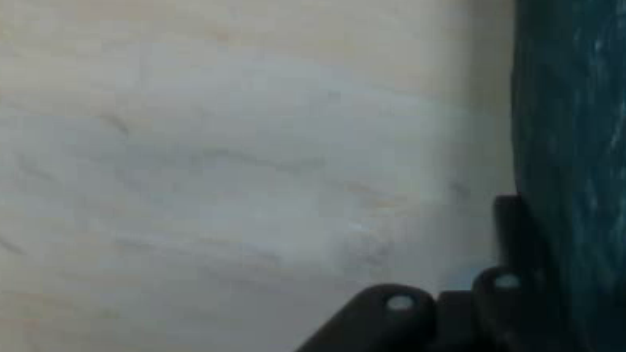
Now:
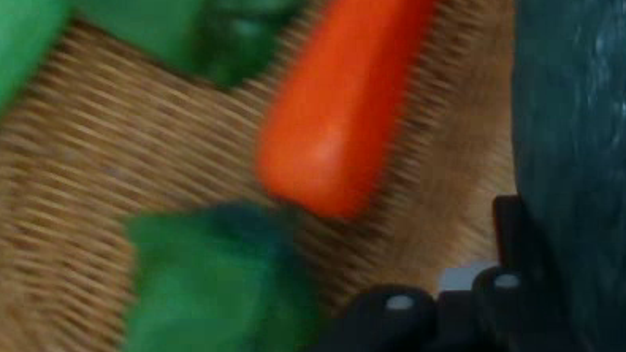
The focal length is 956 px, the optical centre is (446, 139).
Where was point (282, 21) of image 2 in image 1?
out of view
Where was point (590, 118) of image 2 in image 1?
moved
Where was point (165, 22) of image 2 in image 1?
out of view
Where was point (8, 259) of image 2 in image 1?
out of view
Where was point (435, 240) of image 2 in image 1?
out of view
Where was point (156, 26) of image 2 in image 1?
out of view
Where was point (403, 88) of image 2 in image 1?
out of view
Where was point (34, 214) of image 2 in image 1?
out of view
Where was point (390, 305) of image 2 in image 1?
on the gripper
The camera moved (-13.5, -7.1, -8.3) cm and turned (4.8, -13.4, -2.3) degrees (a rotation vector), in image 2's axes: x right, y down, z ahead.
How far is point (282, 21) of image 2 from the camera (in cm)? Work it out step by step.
In image 1: out of view, so can't triangulate
Estimated depth ≈ 37.1 cm
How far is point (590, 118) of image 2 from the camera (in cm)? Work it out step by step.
In image 1: it moved, so can't triangulate
Estimated depth ≈ 17.1 cm
